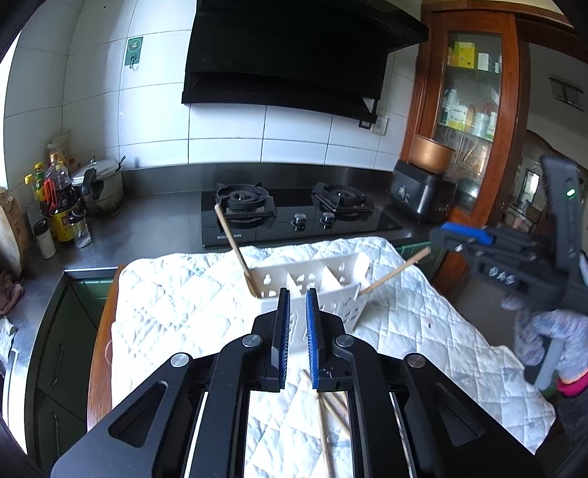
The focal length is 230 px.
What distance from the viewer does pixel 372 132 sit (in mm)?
1103

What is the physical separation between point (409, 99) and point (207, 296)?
1.407 metres

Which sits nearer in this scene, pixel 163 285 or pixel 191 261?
pixel 163 285

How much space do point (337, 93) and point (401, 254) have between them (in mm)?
745

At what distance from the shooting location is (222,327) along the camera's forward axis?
1.194 feet

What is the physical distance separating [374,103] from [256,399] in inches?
47.30

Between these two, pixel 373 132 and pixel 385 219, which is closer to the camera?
pixel 385 219

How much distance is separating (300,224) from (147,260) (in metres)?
0.476

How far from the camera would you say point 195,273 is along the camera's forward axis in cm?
46.6

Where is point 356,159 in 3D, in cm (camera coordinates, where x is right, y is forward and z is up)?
(33.2, 116.2, 42.4)

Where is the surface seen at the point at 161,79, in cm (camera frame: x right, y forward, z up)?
(-53.1, 64.6, 63.0)

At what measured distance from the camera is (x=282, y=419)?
24.0cm

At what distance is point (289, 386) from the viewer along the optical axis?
28.6 cm

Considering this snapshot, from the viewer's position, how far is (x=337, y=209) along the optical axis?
35.06 inches

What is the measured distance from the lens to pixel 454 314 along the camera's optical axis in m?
0.432

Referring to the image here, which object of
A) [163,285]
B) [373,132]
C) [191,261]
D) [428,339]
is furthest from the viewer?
[373,132]

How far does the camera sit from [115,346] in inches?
10.73

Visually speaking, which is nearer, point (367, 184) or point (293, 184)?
point (293, 184)

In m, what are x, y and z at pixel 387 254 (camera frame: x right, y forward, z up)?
(0.268, 0.626, -0.044)

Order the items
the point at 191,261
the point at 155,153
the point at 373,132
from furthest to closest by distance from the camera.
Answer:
the point at 373,132, the point at 155,153, the point at 191,261

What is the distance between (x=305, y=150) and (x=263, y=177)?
0.784 feet

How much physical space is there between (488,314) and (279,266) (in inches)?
60.04

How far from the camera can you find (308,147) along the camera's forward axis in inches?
40.98
